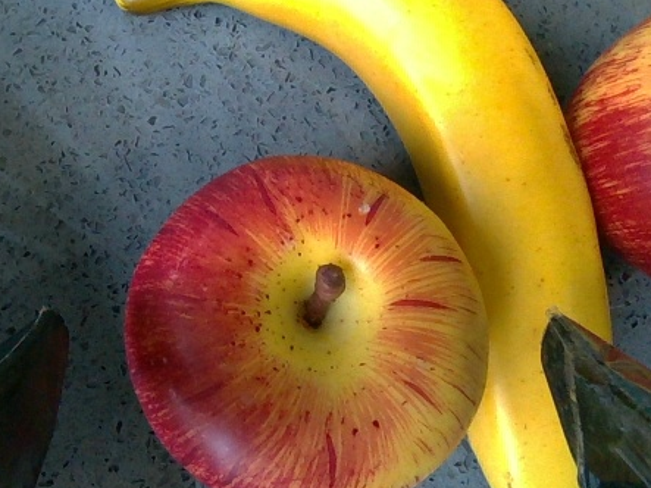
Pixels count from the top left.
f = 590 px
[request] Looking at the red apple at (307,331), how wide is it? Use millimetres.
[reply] Approx. 65 mm.
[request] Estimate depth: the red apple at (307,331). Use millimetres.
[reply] Approx. 109 mm.
